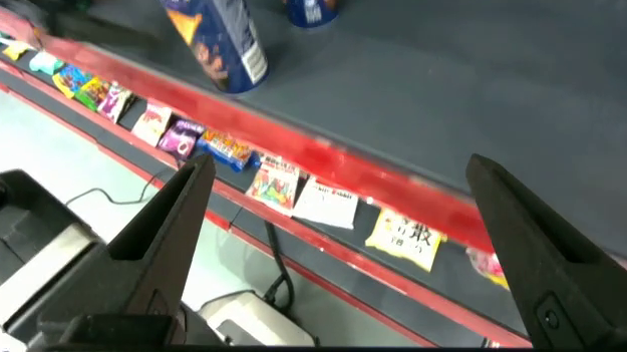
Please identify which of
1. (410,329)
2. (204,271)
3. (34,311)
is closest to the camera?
(34,311)

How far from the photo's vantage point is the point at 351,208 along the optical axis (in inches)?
26.86

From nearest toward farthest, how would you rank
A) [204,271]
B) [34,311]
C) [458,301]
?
1. [34,311]
2. [458,301]
3. [204,271]

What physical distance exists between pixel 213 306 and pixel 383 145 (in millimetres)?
878

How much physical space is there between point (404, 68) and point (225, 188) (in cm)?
58.8

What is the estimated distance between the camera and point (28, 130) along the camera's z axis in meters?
1.77

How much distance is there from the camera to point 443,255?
2.058 ft

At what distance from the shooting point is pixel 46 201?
1.610 ft

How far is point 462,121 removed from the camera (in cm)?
28.2

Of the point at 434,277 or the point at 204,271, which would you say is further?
the point at 204,271

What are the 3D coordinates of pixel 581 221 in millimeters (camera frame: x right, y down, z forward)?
(186, 31, 228)

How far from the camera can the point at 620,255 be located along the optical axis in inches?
8.47

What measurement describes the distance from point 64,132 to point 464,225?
2.05 meters

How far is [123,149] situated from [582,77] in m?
1.58

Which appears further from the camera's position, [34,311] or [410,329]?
[410,329]

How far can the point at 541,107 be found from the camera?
0.908 feet

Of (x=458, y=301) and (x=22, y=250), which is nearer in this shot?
(x=22, y=250)

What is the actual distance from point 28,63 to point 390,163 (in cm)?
150.1

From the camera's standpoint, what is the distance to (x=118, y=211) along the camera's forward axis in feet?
4.70

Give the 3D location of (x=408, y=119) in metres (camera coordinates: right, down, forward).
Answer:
(0.084, -0.050, 0.293)

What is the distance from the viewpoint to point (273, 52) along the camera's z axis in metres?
0.37

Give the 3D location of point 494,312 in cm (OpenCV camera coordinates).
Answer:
(31.4, 23.8, 57.2)

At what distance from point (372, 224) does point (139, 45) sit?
0.50 m
